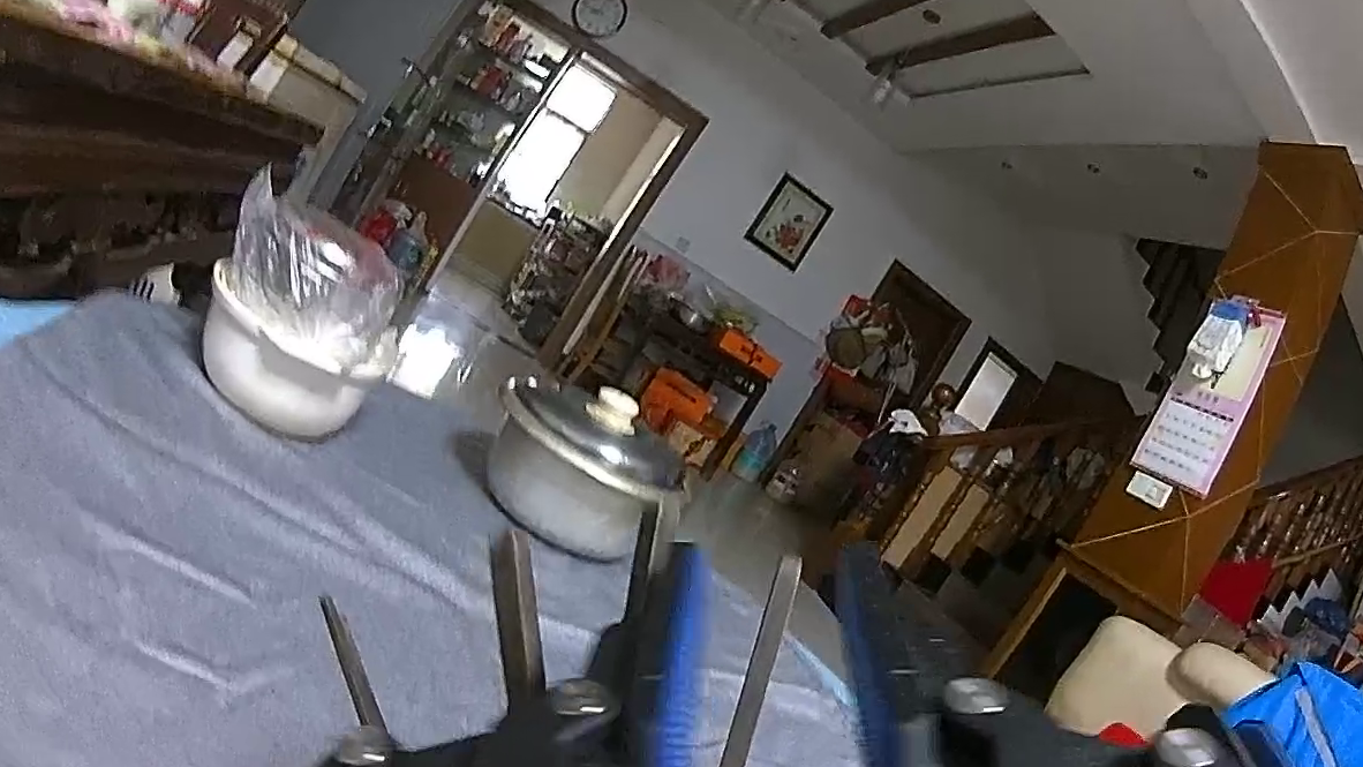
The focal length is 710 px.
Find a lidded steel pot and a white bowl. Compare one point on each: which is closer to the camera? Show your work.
Lidded steel pot: pixel (584, 467), depth ≈ 59.8 cm
White bowl: pixel (290, 363), depth ≈ 43.3 cm
Depths: 43.3 < 59.8
Answer: white bowl
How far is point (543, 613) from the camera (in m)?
0.490
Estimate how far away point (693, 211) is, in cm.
484.0
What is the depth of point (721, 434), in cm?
461.2
